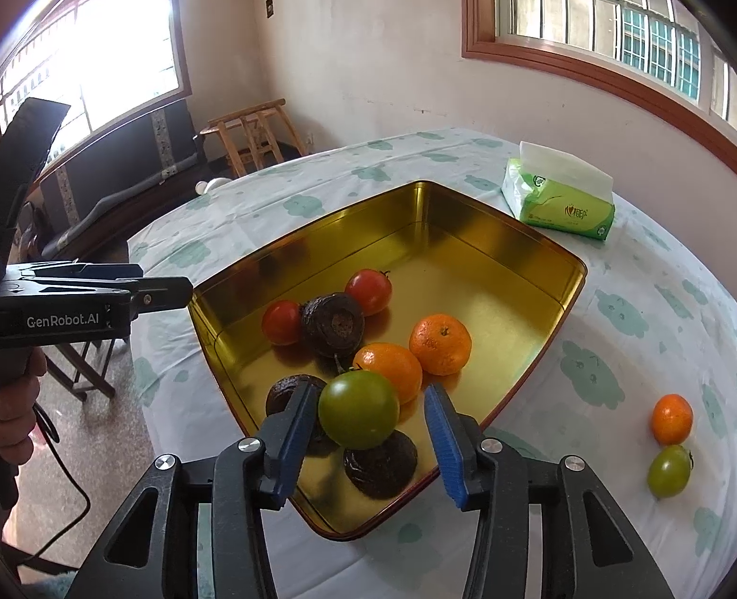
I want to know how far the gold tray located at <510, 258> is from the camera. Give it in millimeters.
234 mm
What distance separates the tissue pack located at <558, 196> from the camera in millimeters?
262 mm
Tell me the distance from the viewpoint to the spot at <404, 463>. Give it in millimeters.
117 mm
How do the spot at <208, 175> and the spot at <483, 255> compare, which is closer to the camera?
the spot at <483, 255>
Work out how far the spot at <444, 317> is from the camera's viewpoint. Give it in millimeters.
172 mm
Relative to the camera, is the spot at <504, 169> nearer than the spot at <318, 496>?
no
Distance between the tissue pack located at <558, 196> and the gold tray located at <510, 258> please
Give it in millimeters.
120 mm
